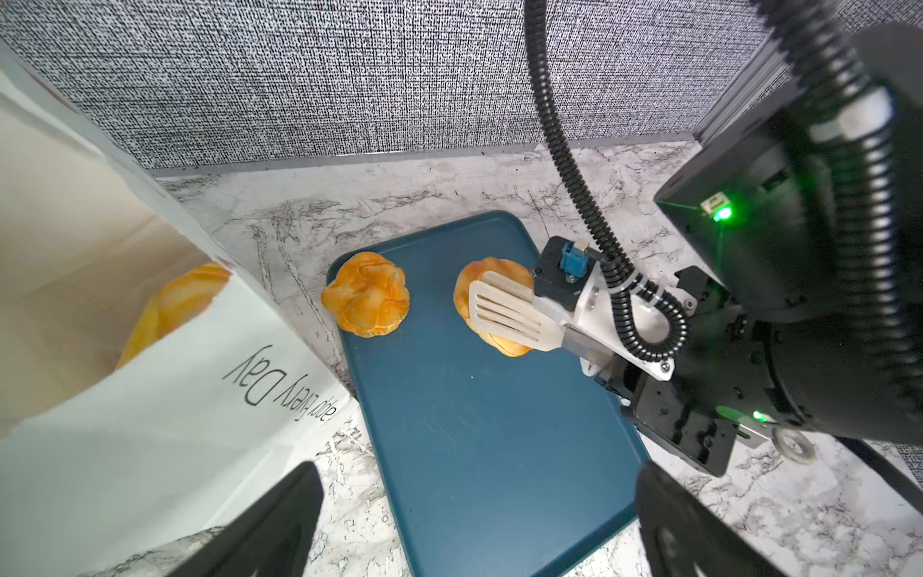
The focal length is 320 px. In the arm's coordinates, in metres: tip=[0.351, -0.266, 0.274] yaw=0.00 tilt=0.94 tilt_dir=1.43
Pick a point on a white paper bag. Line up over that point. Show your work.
White paper bag: pixel (132, 463)
Where the gripper would land: (425, 470)
Gap right in the picture ≈ -0.115 m
Gap up in the picture ≈ 0.006 m
Picture right, in the arm's axes = (cos(yaw), sin(yaw)) = (cos(0.00), sin(0.00)) = (1.000, 0.000)
Picture up, in the arm's axes = (-sin(yaw), cos(yaw)) = (0.000, 1.000)
Move = gap right × picture right + gap up × picture up = -0.115 × (1.000, 0.000) + 0.006 × (0.000, 1.000) = (-0.115, 0.006) m
Goal = tip + move = (0.351, -0.266) + (-0.115, 0.006) = (0.236, -0.260) m
Length of the move = √((-0.115)² + 0.006²) = 0.115 m
Lined up before moving (within 0.02 m)? 0.115 ≥ 0.02, so no
